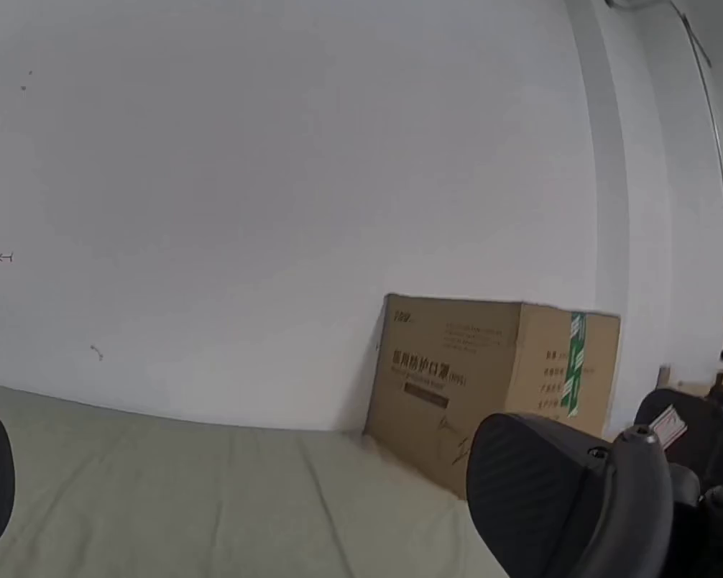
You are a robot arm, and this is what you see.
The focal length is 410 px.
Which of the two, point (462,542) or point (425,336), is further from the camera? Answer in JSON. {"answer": "point (425,336)"}
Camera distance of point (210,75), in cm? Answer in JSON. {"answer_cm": 114.0}
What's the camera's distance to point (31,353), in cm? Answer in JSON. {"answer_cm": 91.0}
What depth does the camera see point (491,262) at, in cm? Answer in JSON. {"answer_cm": 171.0}
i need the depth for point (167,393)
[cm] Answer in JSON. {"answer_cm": 111.8}
